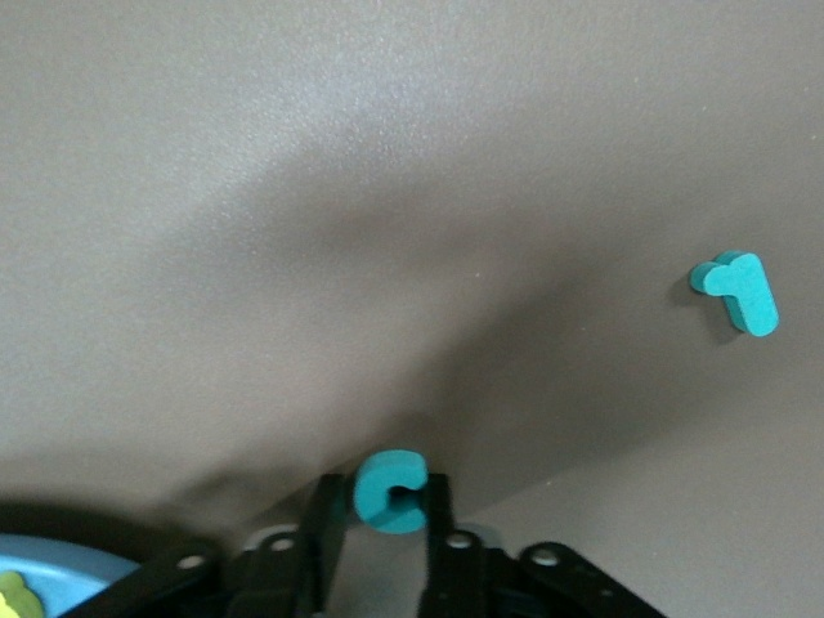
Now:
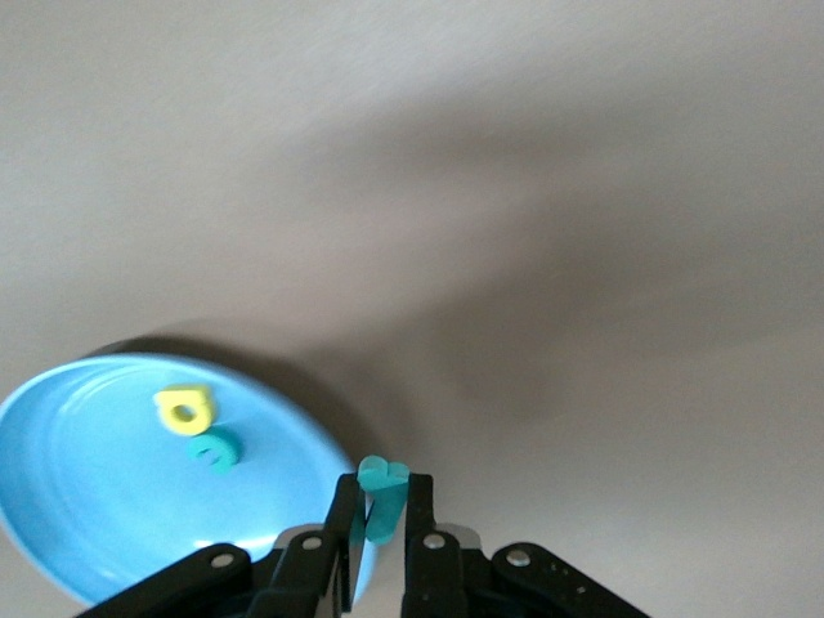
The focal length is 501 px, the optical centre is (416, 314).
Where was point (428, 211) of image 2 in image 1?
[271, 230]
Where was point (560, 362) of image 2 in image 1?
[526, 408]
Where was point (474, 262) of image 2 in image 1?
[359, 288]
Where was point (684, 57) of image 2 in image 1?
out of view
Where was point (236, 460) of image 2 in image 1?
out of view
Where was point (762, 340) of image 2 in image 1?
[798, 307]
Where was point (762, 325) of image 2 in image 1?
[791, 284]
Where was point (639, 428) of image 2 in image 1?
[666, 478]
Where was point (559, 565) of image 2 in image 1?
on the gripper
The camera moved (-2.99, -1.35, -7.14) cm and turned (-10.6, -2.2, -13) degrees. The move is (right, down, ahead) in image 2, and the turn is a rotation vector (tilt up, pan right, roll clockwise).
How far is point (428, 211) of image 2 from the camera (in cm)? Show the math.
In image 1: (271, 230)
Lens distortion: small
With the camera's turn undone = (271, 230) rotated by (10.6, 2.2, 13) degrees = (318, 102)
Parallax in x = 318 − 428 = -110 px
Pixels from centre = 318 − 416 = -98 px
Depth = (focal length × move right − pixels from centre × move ahead) / parallax = (501 × (-2.99) − (-98) × (-7.14)) / (-110) = (-1497.99 − 699.72) / (-110) = -2197.71 / (-110) = 20.0 cm
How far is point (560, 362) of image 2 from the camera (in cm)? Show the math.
In image 1: (526, 408)
Lens distortion: small
With the camera's turn undone = (526, 408) rotated by (10.6, 2.2, 13) degrees = (530, 339)
Parallax in x = 530 − 560 = -30 px
Pixels from centre = 530 − 416 = 114 px
Depth = (focal length × move right − pixels from centre × move ahead) / parallax = (501 × (-2.99) − 114 × (-7.14)) / (-30) = (-1497.99 − (-813.96)) / (-30) = -684.03 / (-30) = 22.8 cm
